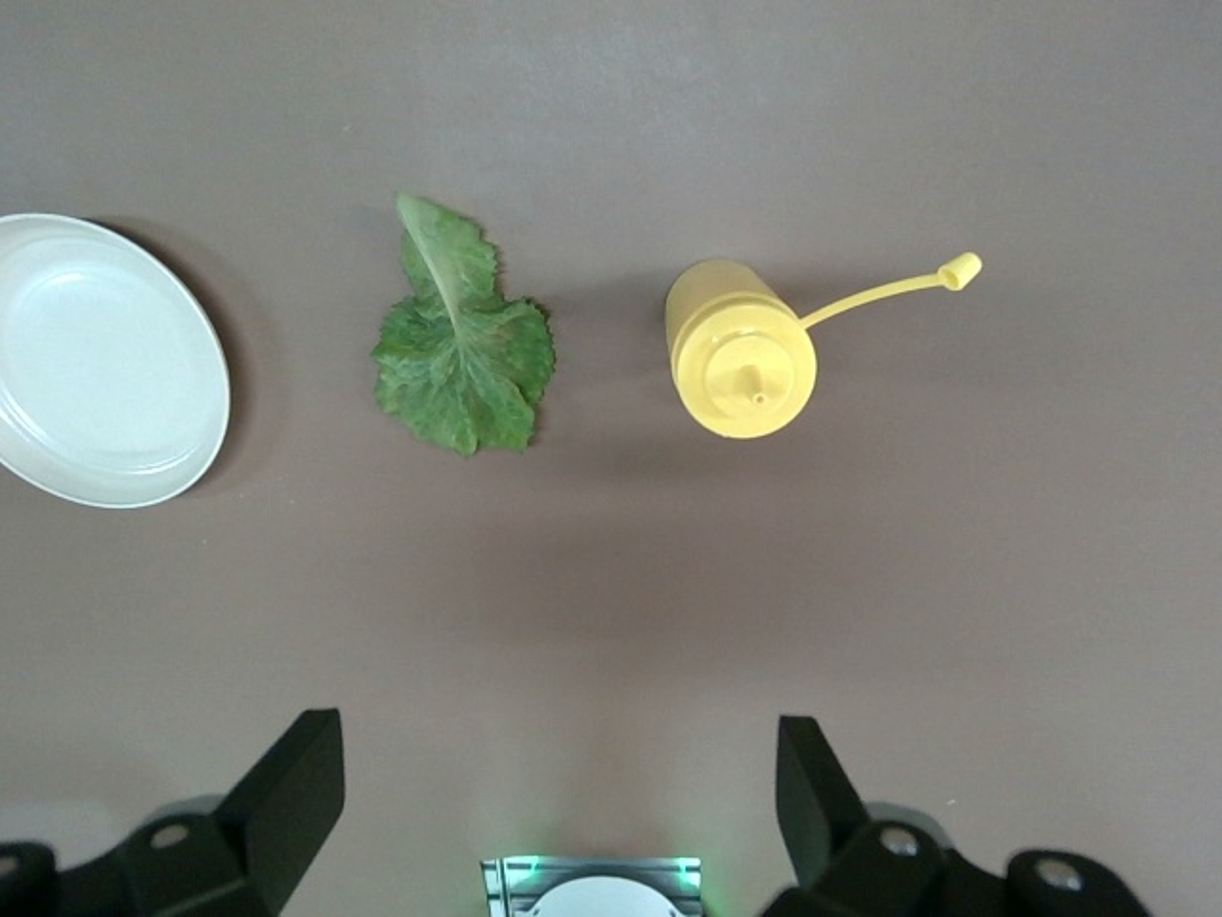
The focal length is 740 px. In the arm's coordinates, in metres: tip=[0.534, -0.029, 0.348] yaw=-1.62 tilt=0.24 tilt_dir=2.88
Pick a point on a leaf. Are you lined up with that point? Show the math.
Leaf: at (464, 358)
Going straight down, the gripper lands at: (619, 370)
Gap right in the picture ≈ -0.099 m
Gap up in the picture ≈ 0.013 m
Picture right, in the arm's axes = (cos(yaw), sin(yaw)) = (cos(-1.62), sin(-1.62)) = (-0.049, -0.999)
Picture up, in the arm's axes = (-sin(yaw), cos(yaw)) = (0.999, -0.049)
Move = gap right × picture right + gap up × picture up = -0.099 × (-0.049, -0.999) + 0.013 × (0.999, -0.049) = (0.018, 0.098) m
Target = tip + move = (0.534, -0.029) + (0.018, 0.098) = (0.552, 0.069) m
Distance to move = √(0.018² + 0.098²) = 0.100 m
Lined up (within 0.02 m)? 0.100 ≥ 0.02, so no
